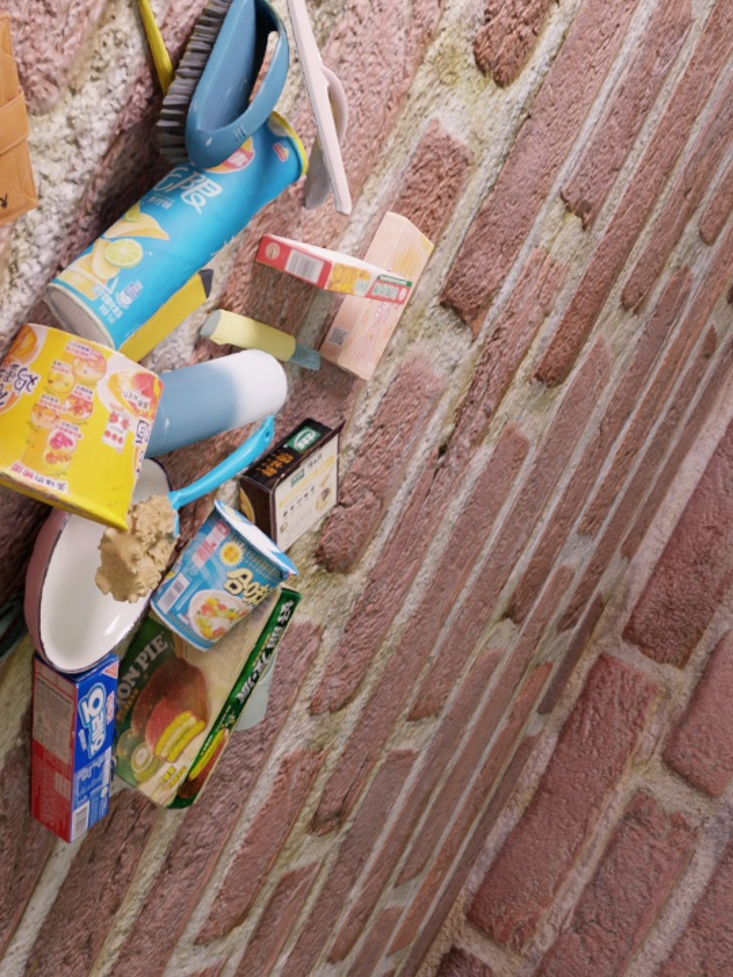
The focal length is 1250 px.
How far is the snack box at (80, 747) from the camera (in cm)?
113.5
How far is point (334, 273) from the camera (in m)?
1.107
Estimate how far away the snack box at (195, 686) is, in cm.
119.5
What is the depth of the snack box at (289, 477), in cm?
126.1
